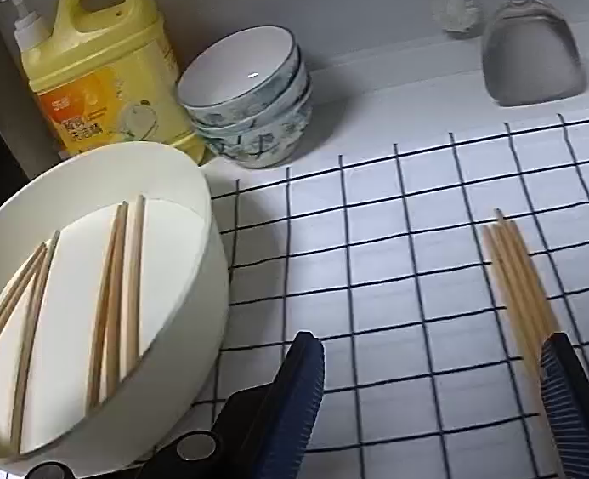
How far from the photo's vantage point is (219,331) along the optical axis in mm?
347

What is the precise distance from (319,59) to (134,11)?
202 millimetres

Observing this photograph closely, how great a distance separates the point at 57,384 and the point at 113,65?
0.865ft

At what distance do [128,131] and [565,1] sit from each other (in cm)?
46.1

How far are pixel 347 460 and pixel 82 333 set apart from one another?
0.229m

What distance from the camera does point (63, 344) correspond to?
0.385 metres

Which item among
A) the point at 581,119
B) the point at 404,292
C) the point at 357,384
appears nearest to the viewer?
the point at 357,384

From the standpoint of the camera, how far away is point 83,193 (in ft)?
1.562

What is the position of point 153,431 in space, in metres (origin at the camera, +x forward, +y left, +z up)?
(0.304, 0.093, -0.117)

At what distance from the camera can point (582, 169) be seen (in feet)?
1.199

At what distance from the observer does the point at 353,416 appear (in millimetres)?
300

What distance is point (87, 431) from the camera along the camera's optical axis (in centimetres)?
26.0

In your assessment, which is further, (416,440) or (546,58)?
(546,58)

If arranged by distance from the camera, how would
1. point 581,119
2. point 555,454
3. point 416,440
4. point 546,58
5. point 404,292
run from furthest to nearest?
point 546,58 → point 581,119 → point 404,292 → point 416,440 → point 555,454

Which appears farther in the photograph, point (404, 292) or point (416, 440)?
point (404, 292)

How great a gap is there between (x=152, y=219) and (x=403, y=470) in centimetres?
29.5

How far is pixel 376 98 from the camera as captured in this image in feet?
1.724

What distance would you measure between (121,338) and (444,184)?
27.5cm

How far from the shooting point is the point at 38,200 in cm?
46.5

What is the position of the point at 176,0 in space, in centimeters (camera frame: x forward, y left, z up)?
(47.4, 12.8, 23.0)

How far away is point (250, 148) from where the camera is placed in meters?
0.455

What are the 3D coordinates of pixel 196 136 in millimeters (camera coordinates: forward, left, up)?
(501, 98, 98)
